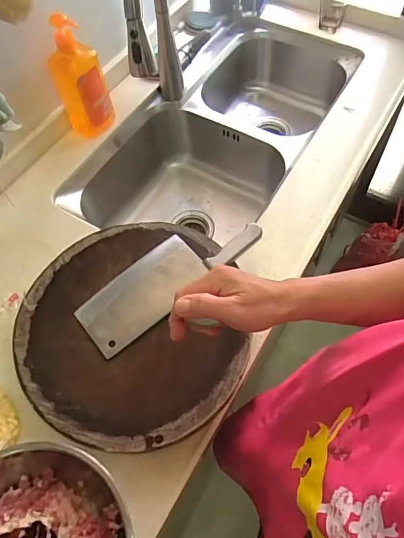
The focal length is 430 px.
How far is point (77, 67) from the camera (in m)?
0.844
